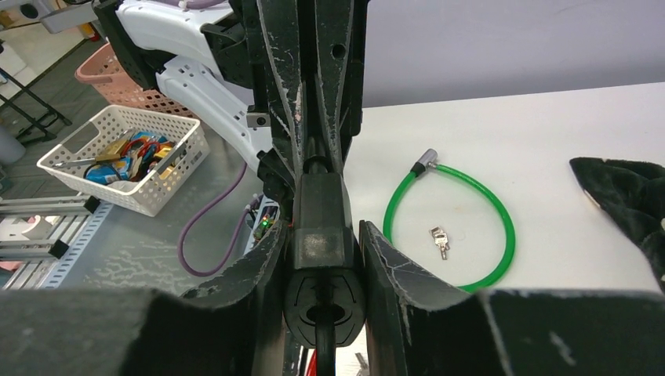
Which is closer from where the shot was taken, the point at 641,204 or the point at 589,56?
the point at 641,204

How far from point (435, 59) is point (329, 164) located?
2.000 feet

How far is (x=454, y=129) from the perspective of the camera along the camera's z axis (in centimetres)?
64.0

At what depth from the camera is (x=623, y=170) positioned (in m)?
0.49

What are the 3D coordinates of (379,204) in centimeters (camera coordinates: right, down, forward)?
(8.0, 2.5, 56.4)

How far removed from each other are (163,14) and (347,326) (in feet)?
1.29

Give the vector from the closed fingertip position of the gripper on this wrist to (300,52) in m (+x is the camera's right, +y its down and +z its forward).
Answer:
(-0.014, -0.089, 0.030)

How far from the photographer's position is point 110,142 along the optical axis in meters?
0.79

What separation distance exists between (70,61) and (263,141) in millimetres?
4391

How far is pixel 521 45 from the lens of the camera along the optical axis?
0.63 metres

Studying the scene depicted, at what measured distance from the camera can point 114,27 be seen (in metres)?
0.41

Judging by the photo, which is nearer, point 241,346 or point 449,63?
point 241,346

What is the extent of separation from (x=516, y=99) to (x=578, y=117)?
0.11 meters

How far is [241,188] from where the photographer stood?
0.66 metres

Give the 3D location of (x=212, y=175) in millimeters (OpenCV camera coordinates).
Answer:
(-245, -29, 699)

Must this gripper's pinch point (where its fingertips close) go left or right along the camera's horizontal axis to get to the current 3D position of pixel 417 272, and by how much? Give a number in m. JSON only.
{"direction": "right", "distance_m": 0.024}

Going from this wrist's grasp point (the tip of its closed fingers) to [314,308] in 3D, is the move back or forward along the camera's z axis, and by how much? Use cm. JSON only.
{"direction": "back", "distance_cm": 3.9}

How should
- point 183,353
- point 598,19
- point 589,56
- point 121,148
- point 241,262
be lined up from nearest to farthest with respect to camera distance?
point 183,353 → point 241,262 → point 598,19 → point 589,56 → point 121,148

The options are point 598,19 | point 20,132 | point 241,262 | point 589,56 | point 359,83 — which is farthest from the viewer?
point 20,132

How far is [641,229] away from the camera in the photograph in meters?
0.43

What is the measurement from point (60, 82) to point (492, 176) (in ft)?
13.51

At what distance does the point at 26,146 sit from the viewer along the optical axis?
256.5 cm

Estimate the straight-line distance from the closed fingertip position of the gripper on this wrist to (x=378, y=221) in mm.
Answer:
402

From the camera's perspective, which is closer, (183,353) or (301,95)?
(183,353)

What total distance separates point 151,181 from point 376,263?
0.62m

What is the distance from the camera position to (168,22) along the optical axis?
363mm

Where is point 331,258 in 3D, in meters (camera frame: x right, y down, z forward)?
(0.000, 0.021, 0.104)
